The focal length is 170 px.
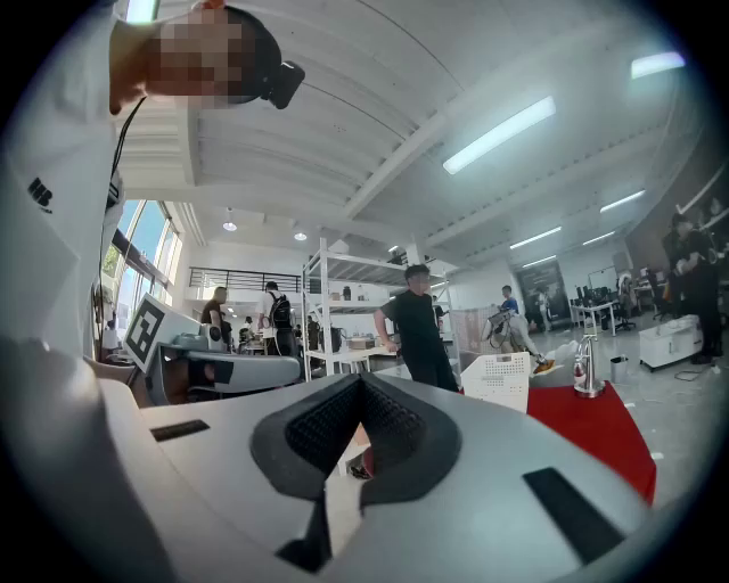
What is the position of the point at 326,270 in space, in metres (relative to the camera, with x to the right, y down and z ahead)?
(-0.298, -0.151, 1.445)

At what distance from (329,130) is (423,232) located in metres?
2.617

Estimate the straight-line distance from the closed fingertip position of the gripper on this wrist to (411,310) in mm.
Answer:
1544

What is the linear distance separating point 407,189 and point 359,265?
4.448 ft

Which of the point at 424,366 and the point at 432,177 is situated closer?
the point at 424,366

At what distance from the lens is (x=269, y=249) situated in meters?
6.955

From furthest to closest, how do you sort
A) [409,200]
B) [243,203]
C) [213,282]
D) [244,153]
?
[213,282]
[409,200]
[243,203]
[244,153]

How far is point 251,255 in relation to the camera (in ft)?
21.407

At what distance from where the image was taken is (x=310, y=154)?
151.5 cm

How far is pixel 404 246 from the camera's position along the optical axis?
325.9cm

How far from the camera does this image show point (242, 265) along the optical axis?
246.69 inches

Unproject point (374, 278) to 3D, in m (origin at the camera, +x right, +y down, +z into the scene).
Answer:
(0.178, -0.132, 2.332)

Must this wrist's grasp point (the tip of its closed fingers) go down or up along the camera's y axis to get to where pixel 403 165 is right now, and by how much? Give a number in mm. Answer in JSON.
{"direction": "up", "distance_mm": 1316}

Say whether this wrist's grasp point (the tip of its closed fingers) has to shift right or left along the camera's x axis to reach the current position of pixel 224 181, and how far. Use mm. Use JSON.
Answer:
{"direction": "left", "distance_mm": 1633}

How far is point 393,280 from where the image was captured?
2.505 meters

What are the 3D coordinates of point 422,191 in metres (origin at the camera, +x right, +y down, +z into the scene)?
(0.875, -1.384, 2.200)

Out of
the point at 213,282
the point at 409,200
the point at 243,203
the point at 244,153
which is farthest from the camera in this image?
the point at 213,282

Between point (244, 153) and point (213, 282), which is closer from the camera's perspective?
point (244, 153)

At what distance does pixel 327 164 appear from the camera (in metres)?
1.684

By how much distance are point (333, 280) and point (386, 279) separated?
765mm

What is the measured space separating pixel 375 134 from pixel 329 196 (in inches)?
41.03

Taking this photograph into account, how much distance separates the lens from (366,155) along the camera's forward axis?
160.2 centimetres

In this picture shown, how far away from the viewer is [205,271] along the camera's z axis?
550.8 centimetres

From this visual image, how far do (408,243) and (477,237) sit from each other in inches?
75.64

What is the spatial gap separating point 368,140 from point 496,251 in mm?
4458

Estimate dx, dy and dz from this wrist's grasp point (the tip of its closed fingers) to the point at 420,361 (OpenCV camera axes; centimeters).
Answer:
(55.5, 62.3, 135.0)
